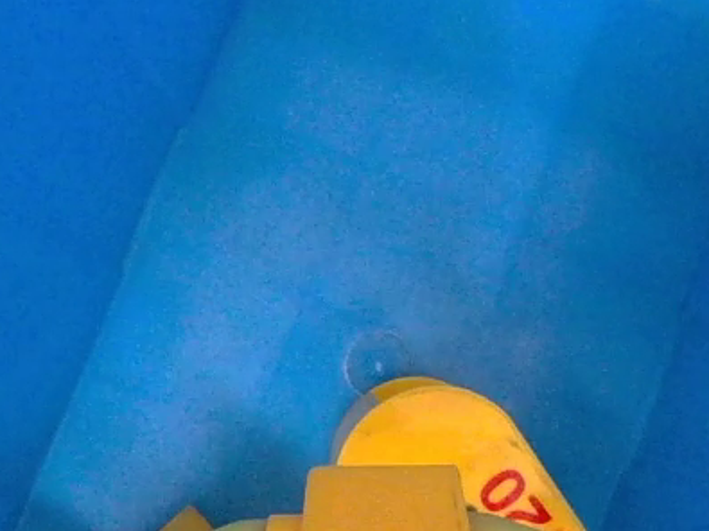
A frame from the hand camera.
Input: Who's closer to the camera, the surface at <478, 433> or the surface at <185, 503>?
Output: the surface at <478, 433>
Input: From the camera's point of view, is the surface at <133, 167> more than 0.32 m away?
Output: no
Input: Quick one: depth of the surface at <629, 379>?
Output: 0.166 m
Input: Find the depth of the surface at <49, 322>.
Output: 0.134 m
Input: Distance, the surface at <681, 232> to the surface at <629, 379>?
Output: 0.038 m
Input: What's the camera depth reading for the surface at <704, 329>?
Output: 0.157 m
Input: How far off is the surface at <681, 232> from whoever took this picture?
Output: 0.170 m
Input: Can you estimate how far the surface at <185, 503> is from the surface at <478, 433>?
Output: 0.071 m
